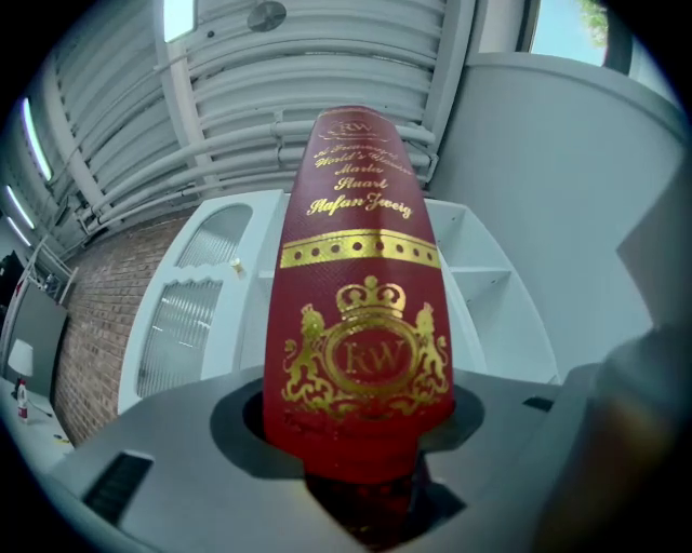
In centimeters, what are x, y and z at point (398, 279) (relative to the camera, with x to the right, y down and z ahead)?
(1.9, 0.1, 6.0)

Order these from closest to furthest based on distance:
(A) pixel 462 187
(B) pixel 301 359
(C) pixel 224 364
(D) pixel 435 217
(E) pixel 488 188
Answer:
(B) pixel 301 359, (C) pixel 224 364, (D) pixel 435 217, (E) pixel 488 188, (A) pixel 462 187

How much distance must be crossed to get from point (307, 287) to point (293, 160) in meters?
1.134

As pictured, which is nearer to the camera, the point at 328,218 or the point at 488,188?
the point at 328,218

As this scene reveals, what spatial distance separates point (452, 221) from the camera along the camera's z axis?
0.576 m

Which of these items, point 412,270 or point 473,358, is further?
point 473,358

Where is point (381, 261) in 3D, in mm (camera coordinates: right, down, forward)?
(13, -5, 60)

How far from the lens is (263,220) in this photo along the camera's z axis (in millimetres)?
366

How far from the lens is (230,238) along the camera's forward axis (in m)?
0.343

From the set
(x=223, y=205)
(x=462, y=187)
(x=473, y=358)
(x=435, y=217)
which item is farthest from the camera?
(x=462, y=187)

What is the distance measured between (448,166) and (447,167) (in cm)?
1.4

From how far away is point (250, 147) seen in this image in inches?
33.07

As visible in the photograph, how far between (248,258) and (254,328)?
13.8 cm

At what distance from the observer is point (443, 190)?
106.0 centimetres

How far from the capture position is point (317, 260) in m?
0.063

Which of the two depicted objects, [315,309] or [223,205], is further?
[223,205]

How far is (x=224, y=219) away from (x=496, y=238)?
1.189 m

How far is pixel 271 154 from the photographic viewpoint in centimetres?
81.4

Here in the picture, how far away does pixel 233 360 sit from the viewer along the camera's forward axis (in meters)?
0.190

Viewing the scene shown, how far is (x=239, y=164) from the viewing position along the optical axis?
2.642 ft

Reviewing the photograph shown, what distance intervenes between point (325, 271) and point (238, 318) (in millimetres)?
243

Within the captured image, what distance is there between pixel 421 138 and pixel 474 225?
716mm

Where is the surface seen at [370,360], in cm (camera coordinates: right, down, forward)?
(0.8, 3.0, 5.3)
